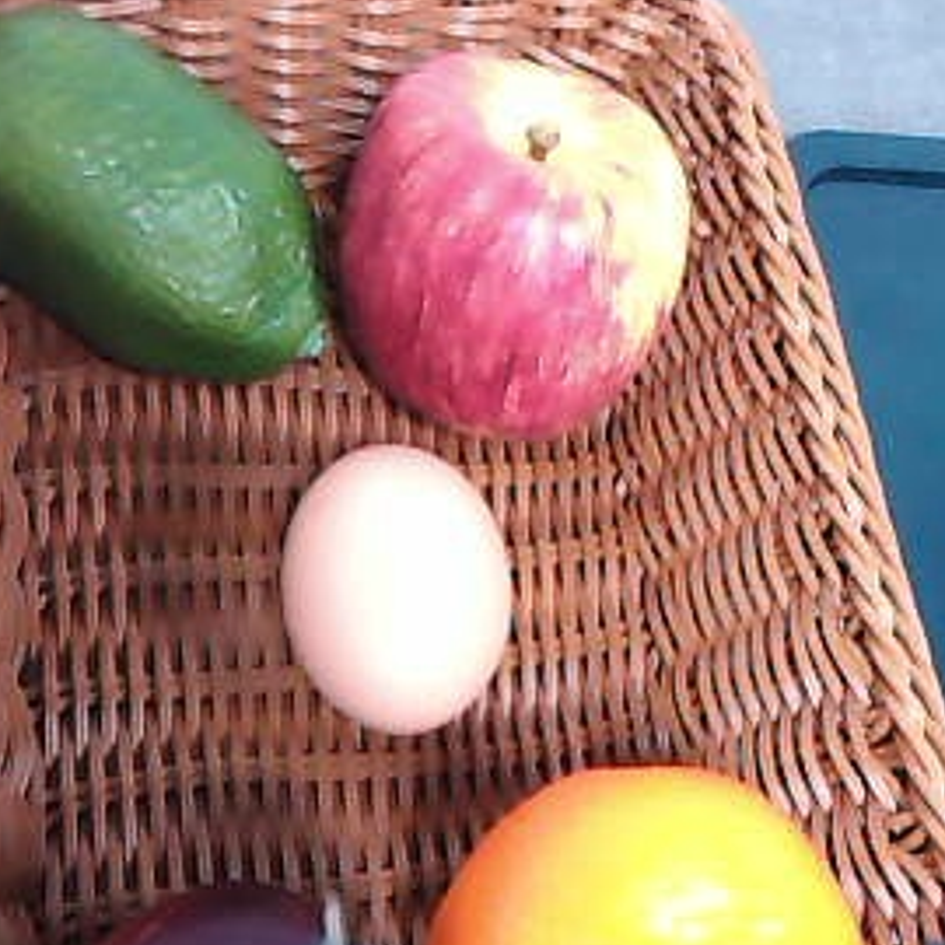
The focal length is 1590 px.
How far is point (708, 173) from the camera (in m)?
0.360
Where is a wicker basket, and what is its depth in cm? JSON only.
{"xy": [50, 722], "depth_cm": 30.2}
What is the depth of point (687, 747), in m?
0.343
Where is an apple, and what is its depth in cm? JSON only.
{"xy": [512, 260], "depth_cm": 30.1}
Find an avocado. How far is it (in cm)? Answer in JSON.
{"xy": [106, 180], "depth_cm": 29.5}
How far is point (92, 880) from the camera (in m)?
0.295
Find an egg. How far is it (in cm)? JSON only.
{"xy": [393, 554], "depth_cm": 29.8}
